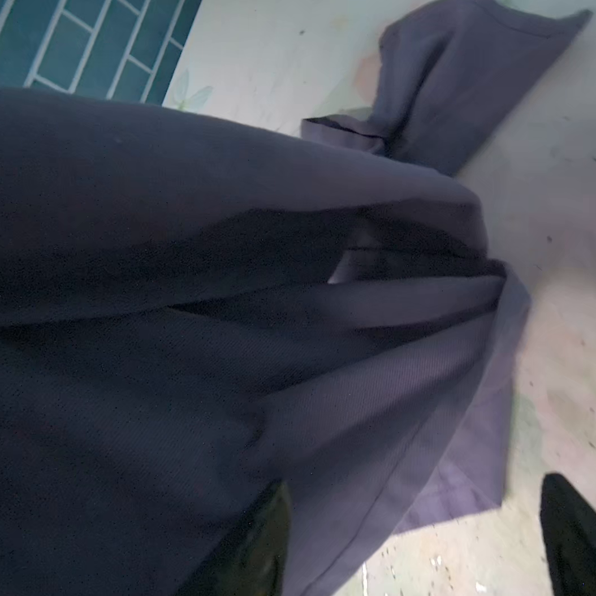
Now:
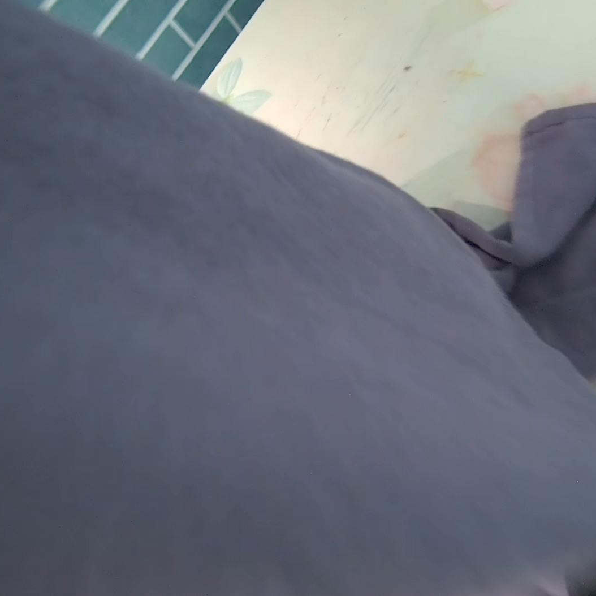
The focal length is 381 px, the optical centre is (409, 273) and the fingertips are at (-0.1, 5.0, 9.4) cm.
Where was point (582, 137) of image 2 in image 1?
[409, 36]
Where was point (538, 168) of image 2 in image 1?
[388, 68]
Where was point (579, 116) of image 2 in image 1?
[406, 23]
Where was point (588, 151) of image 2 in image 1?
[412, 45]
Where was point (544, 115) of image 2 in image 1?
[386, 31]
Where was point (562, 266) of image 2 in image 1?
[407, 125]
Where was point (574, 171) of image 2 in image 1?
[405, 61]
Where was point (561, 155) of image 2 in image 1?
[399, 54]
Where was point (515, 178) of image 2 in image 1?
[378, 81]
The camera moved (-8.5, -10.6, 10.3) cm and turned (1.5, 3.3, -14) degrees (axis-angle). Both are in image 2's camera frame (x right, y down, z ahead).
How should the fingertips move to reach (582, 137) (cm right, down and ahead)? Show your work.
In image 1: (409, 36)
Lens distortion: small
Corrected for the turn = (409, 36) rotated by (-1.5, -3.3, 14) degrees = (443, 54)
Parallax in x = 443 - 582 = -139 px
Pixels from centre = 443 - 409 = 34 px
Depth = (focal length · move right - pixels from centre · move ahead) / parallax = (381 · (-8.5) - 34 · 10.3) / (-139) = (-3238.5 - 350.2) / (-139) = -3588.7 / (-139) = 25.8 cm
Right of the camera ≈ 11.7 cm
Down from the camera ≈ -8.7 cm
Offset = (right, down, depth) - fingertips = (11.7, -8.7, 25.8) - (-0.1, 5.0, 9.4) = (11.8, -13.7, 16.4) cm
Would closing now pinch that exact spot? no
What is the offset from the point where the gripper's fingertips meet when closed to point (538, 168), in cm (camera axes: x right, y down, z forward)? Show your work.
In image 1: (388, 68)
Lens distortion: small
Corrected for the turn = (388, 68) rotated by (-1.5, -3.3, 14) degrees = (415, 79)
Parallax in x = 415 - 538 = -123 px
Pixels from centre = 415 - 409 = 6 px
Depth = (focal length · move right - pixels from centre · move ahead) / parallax = (381 · (-8.5) - 6 · 10.3) / (-123) = (-3238.5 - 61.8) / (-123) = -3300.3 / (-123) = 26.8 cm
Right of the camera ≈ 9.1 cm
Down from the camera ≈ -7.0 cm
Offset = (right, down, depth) - fingertips = (9.1, -7.0, 26.8) - (-0.1, 5.0, 9.4) = (9.2, -12.0, 17.4) cm
Would closing now pinch that exact spot? no
